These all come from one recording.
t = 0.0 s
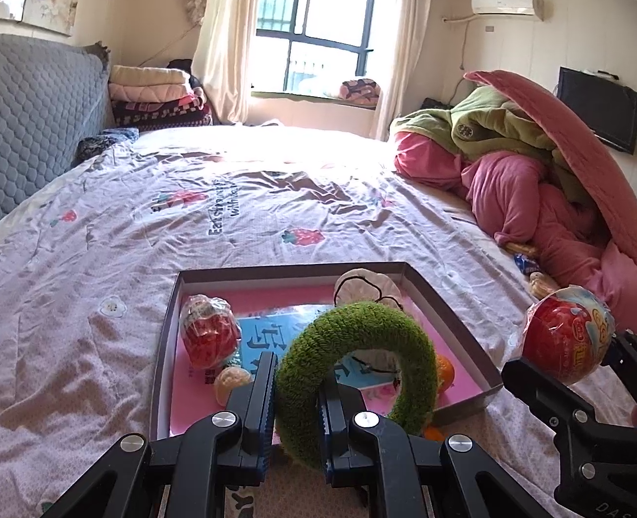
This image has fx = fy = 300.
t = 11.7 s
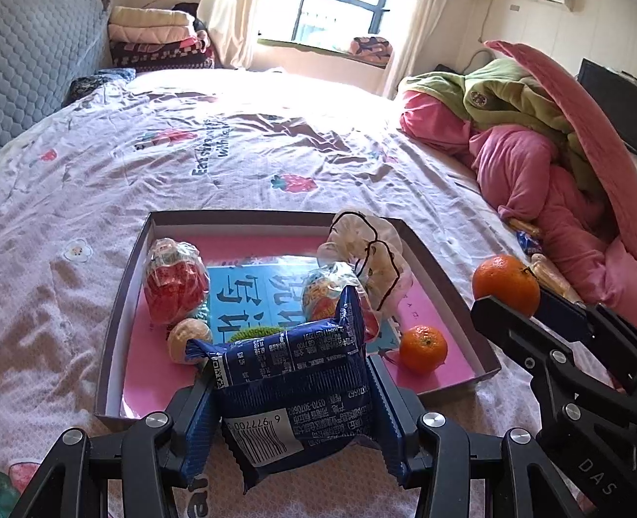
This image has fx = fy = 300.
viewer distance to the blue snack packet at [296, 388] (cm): 9.2
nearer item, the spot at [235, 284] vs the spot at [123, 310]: spot at [123, 310]
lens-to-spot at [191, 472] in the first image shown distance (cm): 5.2
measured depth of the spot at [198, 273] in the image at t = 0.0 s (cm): 34.5
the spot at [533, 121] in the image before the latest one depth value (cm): 63.8
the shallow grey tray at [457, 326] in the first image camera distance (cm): 31.2
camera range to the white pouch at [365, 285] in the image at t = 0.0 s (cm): 30.4
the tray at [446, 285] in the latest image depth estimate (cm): 29.9
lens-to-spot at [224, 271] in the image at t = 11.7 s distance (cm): 28.4
